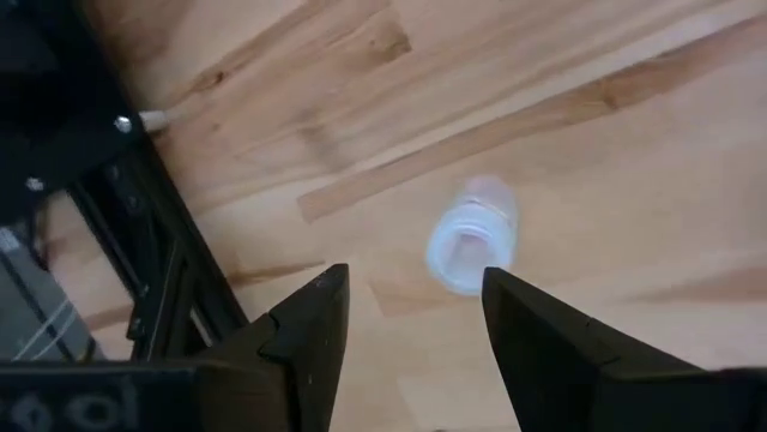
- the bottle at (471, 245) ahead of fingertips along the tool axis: 1.3 in
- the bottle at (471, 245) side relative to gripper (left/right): right
